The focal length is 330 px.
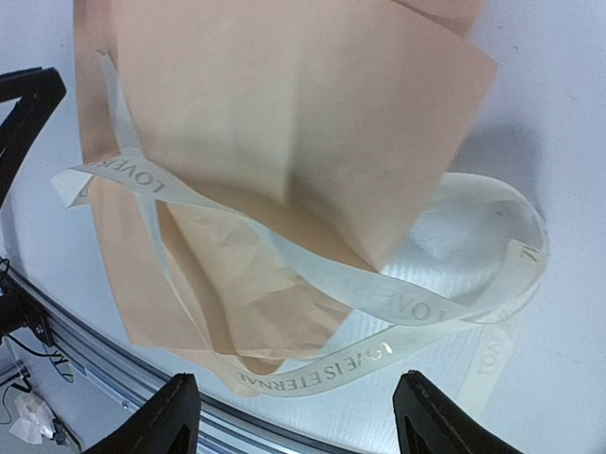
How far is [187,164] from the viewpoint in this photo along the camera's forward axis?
16.3 centimetres

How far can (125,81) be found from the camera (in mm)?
158

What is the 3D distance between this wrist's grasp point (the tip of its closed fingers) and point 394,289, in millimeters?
76

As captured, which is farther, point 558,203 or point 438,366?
point 438,366

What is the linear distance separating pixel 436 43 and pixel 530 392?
221 mm

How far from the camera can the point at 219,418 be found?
10.60 inches

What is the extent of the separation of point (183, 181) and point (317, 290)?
9.1 centimetres

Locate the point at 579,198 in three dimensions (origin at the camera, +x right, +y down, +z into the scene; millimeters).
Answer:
(154, -16, 130)

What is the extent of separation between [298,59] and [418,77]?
5.2cm

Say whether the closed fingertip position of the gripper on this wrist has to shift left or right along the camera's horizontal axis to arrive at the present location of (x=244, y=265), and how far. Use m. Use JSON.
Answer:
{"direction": "left", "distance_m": 0.030}

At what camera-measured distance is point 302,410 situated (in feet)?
0.782

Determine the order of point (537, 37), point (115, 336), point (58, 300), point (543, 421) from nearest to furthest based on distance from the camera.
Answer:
point (537, 37) < point (543, 421) < point (115, 336) < point (58, 300)

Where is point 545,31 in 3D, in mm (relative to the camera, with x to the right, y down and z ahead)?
(132, -104, 115)

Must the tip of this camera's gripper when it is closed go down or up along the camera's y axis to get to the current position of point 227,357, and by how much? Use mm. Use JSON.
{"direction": "down", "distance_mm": 34}

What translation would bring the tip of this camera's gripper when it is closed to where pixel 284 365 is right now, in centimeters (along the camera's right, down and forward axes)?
(-1.1, 5.2, 13.5)

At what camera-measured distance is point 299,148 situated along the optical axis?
0.470ft

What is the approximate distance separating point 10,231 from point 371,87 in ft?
1.894

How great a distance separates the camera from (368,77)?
123 mm

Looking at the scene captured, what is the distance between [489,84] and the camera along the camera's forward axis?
0.354 ft

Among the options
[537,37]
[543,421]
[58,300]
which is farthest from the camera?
[58,300]

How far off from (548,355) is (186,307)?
0.241 m

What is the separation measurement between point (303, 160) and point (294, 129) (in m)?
0.015

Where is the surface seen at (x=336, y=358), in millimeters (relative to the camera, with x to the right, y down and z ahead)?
(28, 91, 213)

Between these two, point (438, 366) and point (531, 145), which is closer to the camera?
point (531, 145)

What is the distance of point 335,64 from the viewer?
12.5cm

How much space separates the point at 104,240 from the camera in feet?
0.737

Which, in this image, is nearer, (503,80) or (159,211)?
(503,80)
